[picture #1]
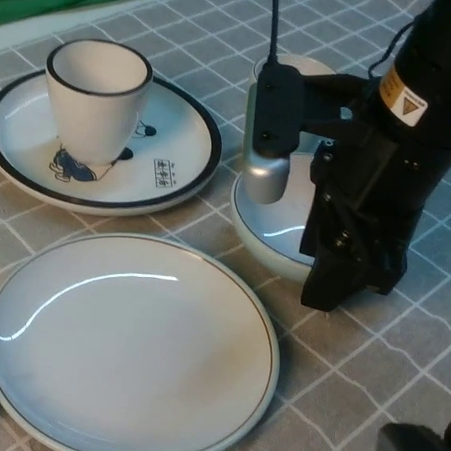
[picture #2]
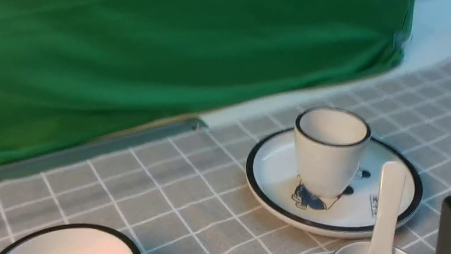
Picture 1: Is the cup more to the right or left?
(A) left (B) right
A
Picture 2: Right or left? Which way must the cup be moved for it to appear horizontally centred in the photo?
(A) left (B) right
A
